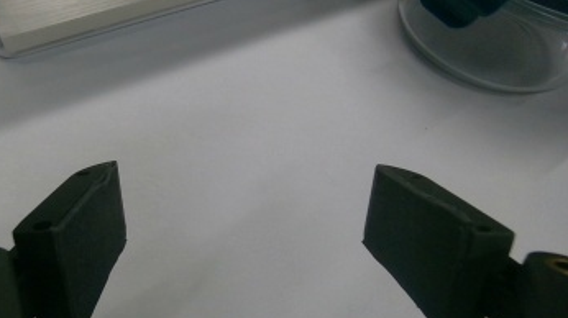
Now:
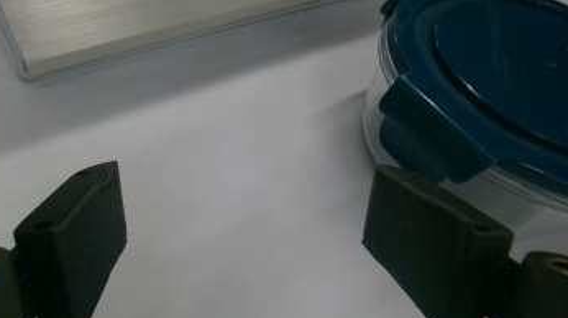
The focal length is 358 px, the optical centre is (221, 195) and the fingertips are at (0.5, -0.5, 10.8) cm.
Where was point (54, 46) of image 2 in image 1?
[32, 20]
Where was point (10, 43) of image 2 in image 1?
out of view
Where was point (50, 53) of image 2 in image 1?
[27, 27]
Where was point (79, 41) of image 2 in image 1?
[59, 14]
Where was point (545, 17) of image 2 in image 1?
out of view
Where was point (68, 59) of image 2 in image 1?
[47, 34]
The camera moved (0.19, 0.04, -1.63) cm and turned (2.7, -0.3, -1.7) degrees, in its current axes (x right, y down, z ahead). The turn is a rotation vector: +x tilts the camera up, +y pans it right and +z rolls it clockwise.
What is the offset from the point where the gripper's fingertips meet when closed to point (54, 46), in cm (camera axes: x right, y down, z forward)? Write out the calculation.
Same point in image 1: (32, 20)
Lens distortion: small
With the camera's turn undone = (32, 20) rotated by (-2.7, 0.3, 1.7) degrees = (43, 36)
Parallax in x = 43 - 54 = -11 px
Pixels from centre = 43 - 221 = -178 px
Depth = (focal length * move right - pixels from centre * move ahead) / parallax = (358 * 0.19 - (-178) * (-1.63)) / (-11) = (68.02 - 290.14) / (-11) = -222.12 / (-11) = 20.2 cm
Right of the camera = (x - centre x) * depth / focal length = (54 - 221) * 20.2 / 358 = -9.4 cm
Down from the camera = (y - centre y) * depth / focal length = (46 - 195) * 20.2 / 358 = -8.4 cm
From the fingertips = (right, down, depth) - fingertips = (-9.4, -8.4, 20.2) - (0.5, -0.5, 10.8) = (-9.9, -7.9, 9.4) cm
If I closed now, would that point be between the fingertips? no
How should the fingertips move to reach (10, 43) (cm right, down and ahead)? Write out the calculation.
Same point in image 1: out of view, so can't triangulate
Depth by eye: about 21.4 cm
Right of the camera: about -12.8 cm
Down from the camera: about -9.2 cm
From the fingertips = (right, down, depth) - fingertips = (-12.8, -9.2, 21.4) - (0.5, -0.5, 10.8) = (-13.3, -8.7, 10.6) cm
If I closed now, would that point be between the fingertips? no
